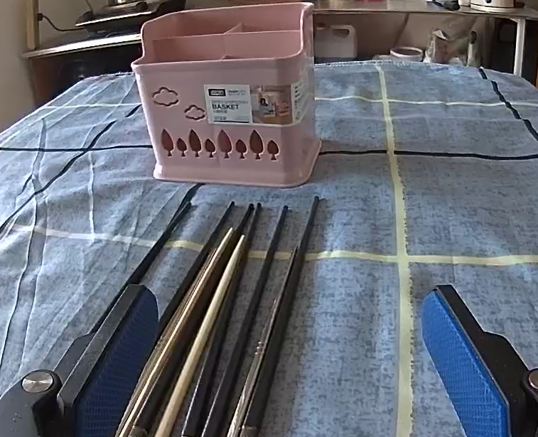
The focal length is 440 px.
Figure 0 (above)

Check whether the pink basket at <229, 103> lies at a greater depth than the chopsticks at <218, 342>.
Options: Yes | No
Yes
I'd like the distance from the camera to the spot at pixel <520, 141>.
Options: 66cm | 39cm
39cm
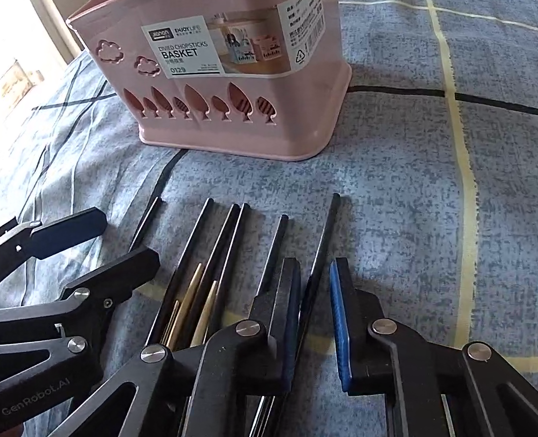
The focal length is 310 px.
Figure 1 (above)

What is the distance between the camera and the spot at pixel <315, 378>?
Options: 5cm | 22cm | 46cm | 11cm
11cm
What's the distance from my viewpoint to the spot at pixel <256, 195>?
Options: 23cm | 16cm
16cm
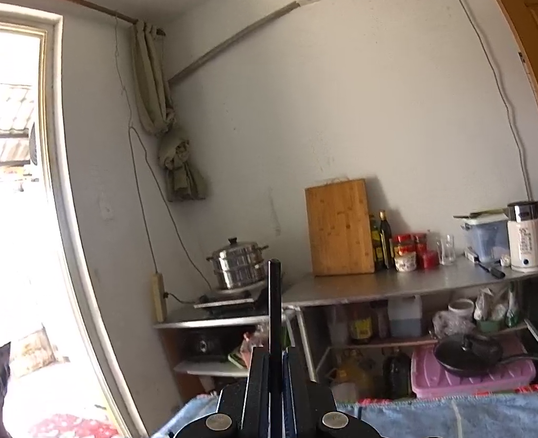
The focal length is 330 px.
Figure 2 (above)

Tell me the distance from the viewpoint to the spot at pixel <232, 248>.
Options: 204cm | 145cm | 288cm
145cm
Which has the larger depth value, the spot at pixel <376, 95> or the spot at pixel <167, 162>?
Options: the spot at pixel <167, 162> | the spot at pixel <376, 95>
the spot at pixel <167, 162>
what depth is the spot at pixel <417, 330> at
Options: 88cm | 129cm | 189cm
129cm
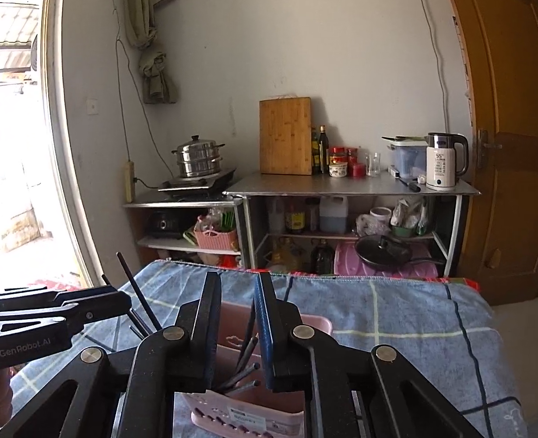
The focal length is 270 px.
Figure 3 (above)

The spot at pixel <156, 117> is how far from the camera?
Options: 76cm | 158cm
158cm
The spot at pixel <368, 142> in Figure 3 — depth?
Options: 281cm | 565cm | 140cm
140cm
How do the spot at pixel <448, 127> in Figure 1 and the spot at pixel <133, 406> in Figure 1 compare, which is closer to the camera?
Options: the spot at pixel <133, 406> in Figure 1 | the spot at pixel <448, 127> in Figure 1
the spot at pixel <133, 406> in Figure 1
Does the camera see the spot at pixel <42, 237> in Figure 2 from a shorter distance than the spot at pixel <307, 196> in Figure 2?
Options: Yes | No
No
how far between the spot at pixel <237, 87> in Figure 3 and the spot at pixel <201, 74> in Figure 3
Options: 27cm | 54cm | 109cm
27cm
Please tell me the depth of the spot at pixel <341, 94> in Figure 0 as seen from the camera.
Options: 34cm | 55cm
55cm
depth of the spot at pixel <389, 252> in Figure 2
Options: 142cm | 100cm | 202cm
142cm
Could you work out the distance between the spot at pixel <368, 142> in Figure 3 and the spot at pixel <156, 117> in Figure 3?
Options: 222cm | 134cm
134cm
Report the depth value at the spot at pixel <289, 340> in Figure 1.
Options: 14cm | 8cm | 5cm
8cm
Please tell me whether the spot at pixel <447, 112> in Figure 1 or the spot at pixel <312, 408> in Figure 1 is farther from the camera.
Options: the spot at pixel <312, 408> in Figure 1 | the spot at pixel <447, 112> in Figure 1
the spot at pixel <447, 112> in Figure 1
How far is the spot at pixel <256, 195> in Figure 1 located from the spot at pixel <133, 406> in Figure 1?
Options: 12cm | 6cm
12cm
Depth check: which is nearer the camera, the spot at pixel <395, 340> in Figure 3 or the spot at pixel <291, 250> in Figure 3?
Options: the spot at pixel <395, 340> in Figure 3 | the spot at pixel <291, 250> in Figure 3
the spot at pixel <395, 340> in Figure 3
